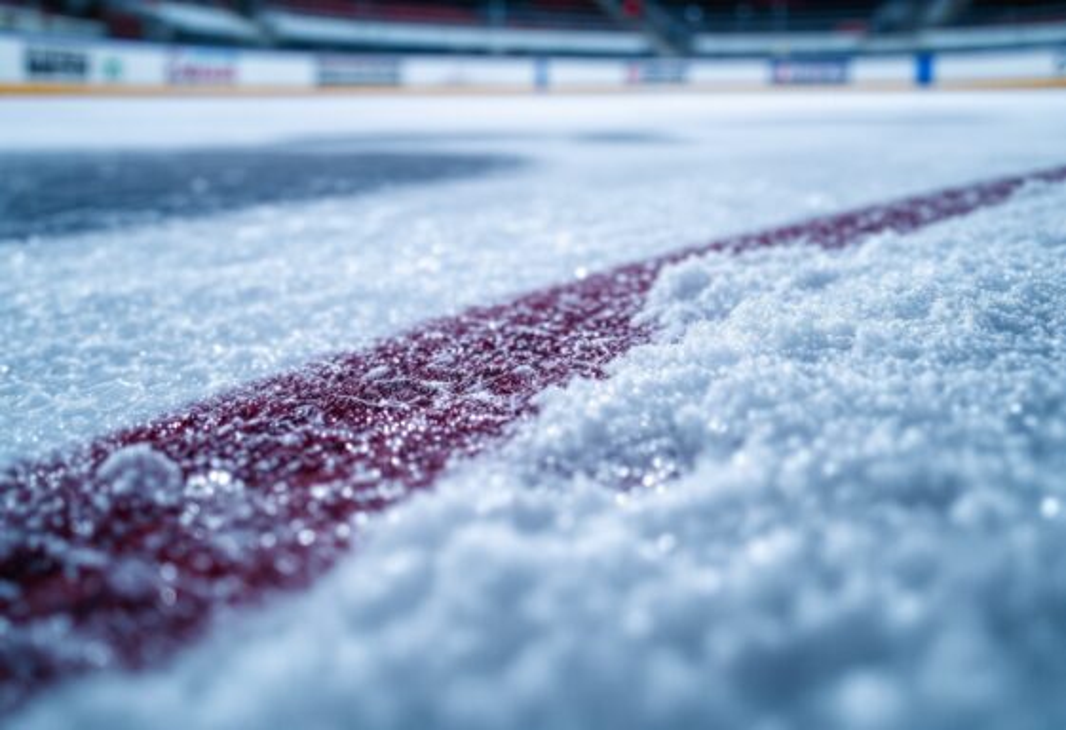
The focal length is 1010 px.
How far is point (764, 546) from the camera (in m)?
0.118
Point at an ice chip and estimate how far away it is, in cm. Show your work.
Location: (141, 476)
Endpoints: (99, 466), (181, 483)
Size in pixels = sqrt((181 - 99)^2 + (483 - 466)^2) = 84 px
Actual size: about 1.2 cm
Depth = focal length * actual size / size in pixels = 1010 * 1.2 / 84 = 14.4 cm
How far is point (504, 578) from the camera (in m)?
0.116
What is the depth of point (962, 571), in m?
0.112
